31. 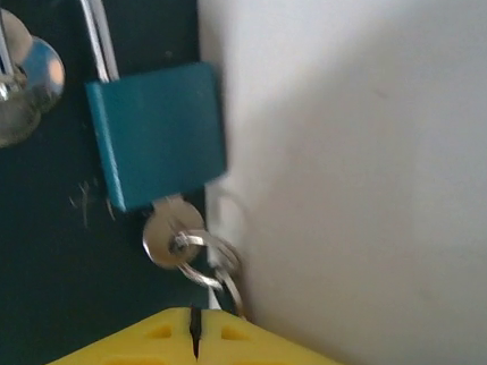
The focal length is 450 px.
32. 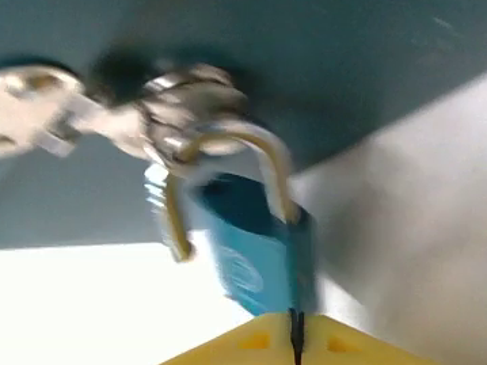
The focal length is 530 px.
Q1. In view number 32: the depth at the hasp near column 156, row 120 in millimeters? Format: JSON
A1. {"result_mm": 79}

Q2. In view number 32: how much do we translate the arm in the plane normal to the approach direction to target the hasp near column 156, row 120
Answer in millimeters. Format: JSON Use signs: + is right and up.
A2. {"right_mm": -22, "up_mm": 41}

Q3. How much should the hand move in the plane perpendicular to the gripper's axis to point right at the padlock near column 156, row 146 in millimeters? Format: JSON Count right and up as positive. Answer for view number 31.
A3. {"right_mm": -9, "up_mm": 38}

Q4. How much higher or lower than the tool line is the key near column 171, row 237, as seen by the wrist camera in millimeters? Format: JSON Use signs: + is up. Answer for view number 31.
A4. {"up_mm": 18}

